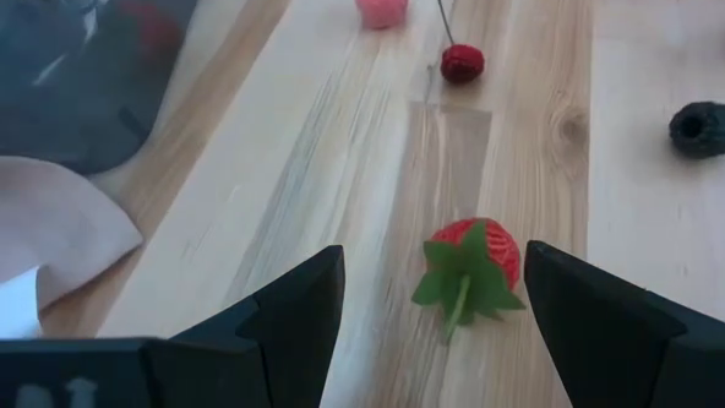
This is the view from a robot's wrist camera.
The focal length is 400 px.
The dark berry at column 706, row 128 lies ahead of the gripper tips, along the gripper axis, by 6 cm.
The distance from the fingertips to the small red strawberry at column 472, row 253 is 2 cm.
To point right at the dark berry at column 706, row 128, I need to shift 11 cm right and 3 cm up.
